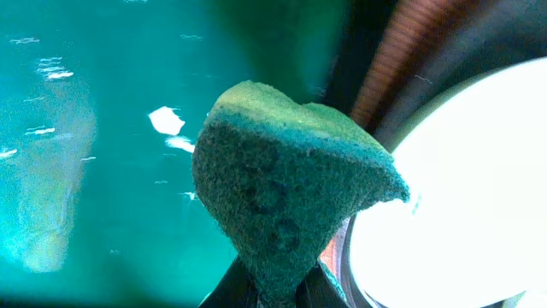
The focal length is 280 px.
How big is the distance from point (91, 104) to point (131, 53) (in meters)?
0.033

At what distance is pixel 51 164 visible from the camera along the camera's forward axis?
0.465 ft

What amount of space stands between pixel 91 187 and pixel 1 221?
0.054m

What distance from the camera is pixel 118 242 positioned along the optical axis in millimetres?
170

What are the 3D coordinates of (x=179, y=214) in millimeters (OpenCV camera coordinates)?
(-58, 36, 166)

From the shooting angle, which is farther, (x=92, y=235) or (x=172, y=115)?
(x=92, y=235)

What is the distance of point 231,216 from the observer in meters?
0.070

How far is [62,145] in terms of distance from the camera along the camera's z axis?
13.8 cm

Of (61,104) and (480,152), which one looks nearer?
(61,104)

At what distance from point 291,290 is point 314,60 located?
103mm

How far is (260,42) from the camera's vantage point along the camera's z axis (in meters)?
0.128

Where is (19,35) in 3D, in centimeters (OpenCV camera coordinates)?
(-10.6, -4.9, 11.4)

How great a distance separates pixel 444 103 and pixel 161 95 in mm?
145

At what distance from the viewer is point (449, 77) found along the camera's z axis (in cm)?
14.5

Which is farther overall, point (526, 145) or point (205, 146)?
point (526, 145)

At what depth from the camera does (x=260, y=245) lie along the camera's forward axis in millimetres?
69

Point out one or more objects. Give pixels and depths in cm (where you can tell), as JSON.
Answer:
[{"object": "bright plate", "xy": [462, 197]}, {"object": "rectangular tray", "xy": [85, 128], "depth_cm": 13.6}, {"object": "green sponge", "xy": [291, 188], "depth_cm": 6.5}]

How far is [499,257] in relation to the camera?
0.693ft
